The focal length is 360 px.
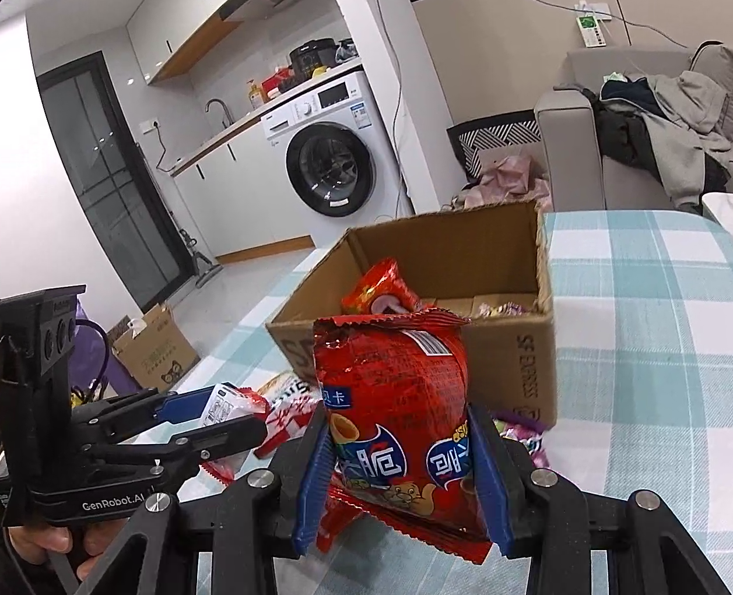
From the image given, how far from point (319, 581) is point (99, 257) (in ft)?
5.874

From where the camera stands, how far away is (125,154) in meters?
1.982

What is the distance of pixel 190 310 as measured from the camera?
217.1 centimetres

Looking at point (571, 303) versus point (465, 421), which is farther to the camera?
point (571, 303)

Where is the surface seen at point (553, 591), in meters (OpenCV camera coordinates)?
(0.031, 0.051, 0.040)

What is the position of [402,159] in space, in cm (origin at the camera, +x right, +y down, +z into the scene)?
(16.0, -66.6, 162.8)

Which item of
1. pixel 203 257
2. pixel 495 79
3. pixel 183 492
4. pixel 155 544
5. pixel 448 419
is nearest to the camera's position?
pixel 155 544

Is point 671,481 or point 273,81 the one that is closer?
point 671,481

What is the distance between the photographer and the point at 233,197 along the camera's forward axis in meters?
2.205

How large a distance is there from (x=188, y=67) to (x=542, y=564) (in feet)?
10.536

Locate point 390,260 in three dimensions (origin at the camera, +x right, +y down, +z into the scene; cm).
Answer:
(2.1, -3.2, 31.4)

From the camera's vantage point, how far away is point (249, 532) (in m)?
0.060

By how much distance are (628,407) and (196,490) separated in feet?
1.200

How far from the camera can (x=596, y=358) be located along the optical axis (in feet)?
0.750

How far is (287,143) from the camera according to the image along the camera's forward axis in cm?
168.2

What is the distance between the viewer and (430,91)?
66.50 inches

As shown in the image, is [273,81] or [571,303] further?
[273,81]

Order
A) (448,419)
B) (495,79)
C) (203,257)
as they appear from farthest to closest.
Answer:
(203,257), (495,79), (448,419)

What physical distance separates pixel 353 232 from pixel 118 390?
127.6 cm

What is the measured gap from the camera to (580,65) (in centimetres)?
126.4

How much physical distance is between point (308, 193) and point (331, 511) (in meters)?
1.751

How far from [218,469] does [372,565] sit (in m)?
0.108

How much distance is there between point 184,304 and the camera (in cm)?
233.9
